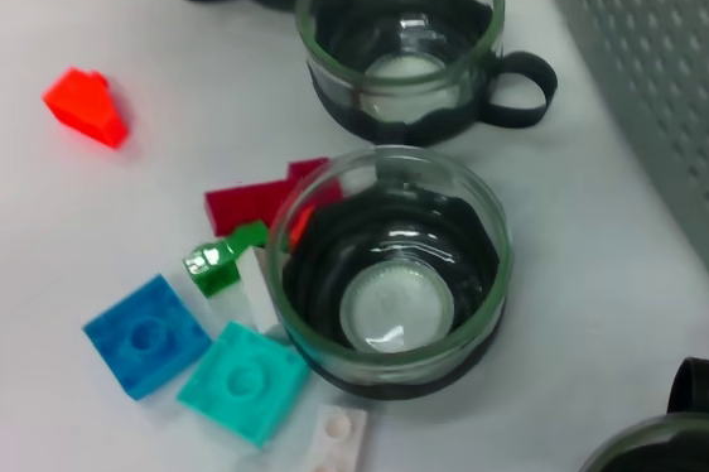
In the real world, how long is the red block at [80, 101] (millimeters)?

35 millimeters.

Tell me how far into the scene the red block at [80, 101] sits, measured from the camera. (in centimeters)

30.8 centimeters.

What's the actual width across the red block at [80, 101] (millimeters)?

21 millimeters.

